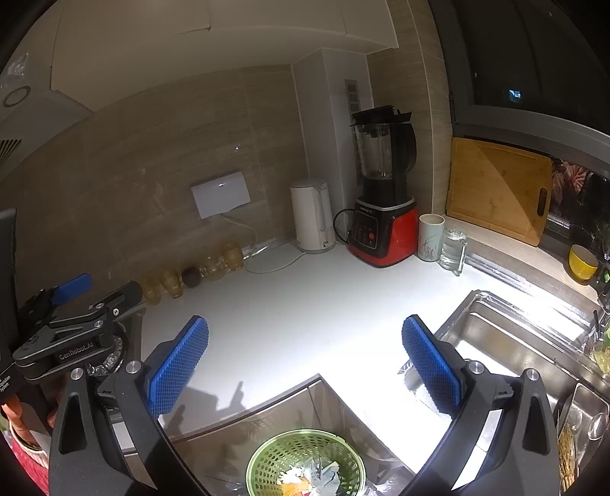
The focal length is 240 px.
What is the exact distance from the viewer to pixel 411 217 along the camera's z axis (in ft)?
2.235

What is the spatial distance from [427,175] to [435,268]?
0.992 ft

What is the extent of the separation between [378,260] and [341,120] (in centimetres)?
47.5

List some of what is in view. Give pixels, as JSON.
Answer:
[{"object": "green basket", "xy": [305, 464]}]

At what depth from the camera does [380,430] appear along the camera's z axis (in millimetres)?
305

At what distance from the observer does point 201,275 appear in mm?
815

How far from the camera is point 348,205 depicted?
83.6cm

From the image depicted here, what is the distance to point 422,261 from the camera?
28.02 inches

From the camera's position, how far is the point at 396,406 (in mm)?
338

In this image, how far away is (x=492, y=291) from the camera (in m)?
0.514

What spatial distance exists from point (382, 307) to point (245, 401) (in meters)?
0.400

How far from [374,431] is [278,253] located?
707 mm

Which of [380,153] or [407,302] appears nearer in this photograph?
[407,302]

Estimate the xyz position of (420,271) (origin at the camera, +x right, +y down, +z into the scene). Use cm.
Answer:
(36.0, 6.2, 66.9)

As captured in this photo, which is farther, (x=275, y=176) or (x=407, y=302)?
(x=275, y=176)

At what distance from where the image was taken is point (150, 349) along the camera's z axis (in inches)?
20.76

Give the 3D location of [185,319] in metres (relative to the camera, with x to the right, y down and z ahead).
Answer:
(-0.366, 0.208, 0.635)

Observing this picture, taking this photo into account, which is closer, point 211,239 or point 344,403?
point 344,403
